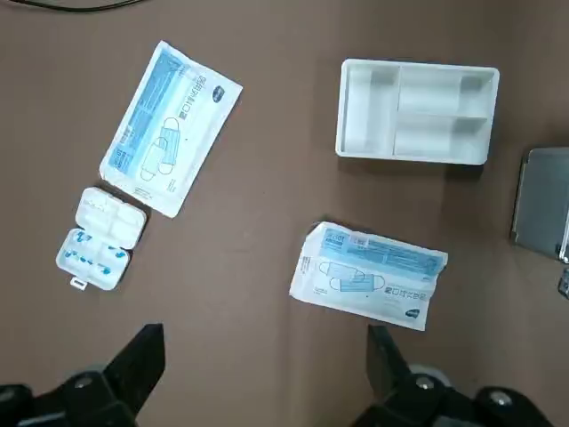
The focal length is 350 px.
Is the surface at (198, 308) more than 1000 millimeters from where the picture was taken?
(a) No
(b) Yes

a

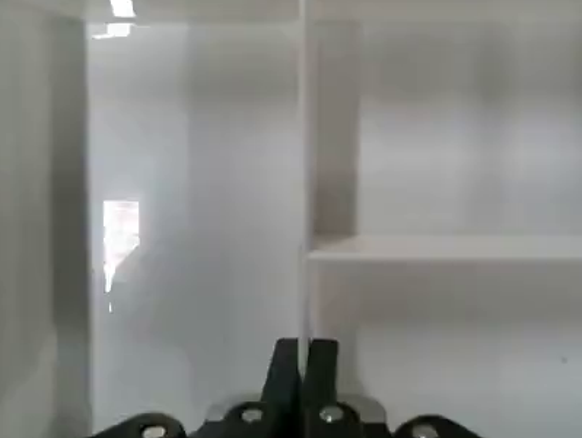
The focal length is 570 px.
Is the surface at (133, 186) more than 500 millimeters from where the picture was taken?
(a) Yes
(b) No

b

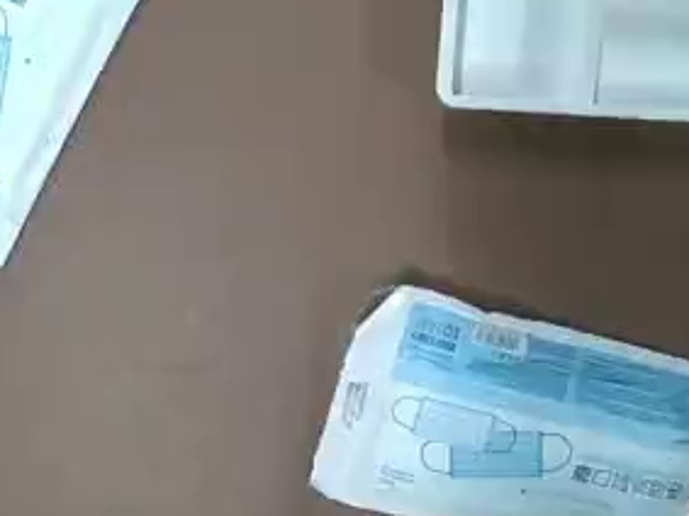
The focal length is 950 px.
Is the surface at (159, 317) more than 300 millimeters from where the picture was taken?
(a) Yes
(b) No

a

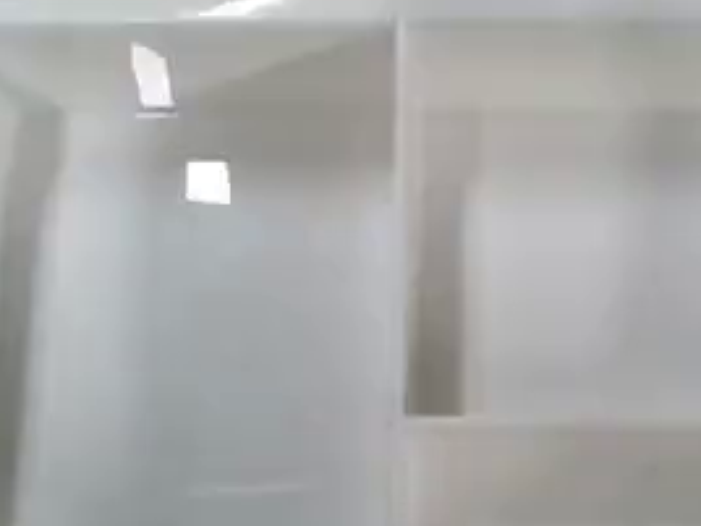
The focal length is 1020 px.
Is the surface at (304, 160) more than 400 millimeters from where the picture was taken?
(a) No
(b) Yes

a

